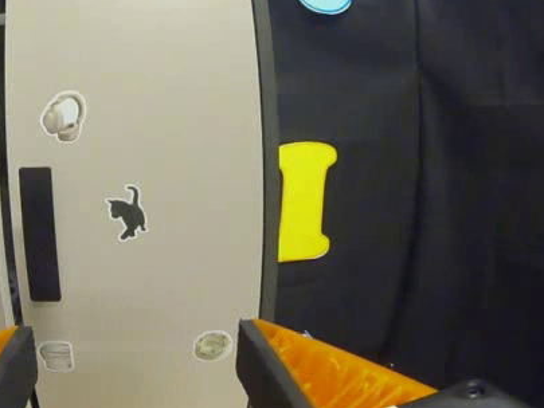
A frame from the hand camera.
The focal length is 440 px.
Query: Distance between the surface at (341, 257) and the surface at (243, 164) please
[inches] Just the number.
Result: 30.3
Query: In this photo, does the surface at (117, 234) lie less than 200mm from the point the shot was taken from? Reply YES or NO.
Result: NO
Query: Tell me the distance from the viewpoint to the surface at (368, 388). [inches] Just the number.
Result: 4.3
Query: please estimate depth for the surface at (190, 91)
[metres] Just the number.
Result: 0.403
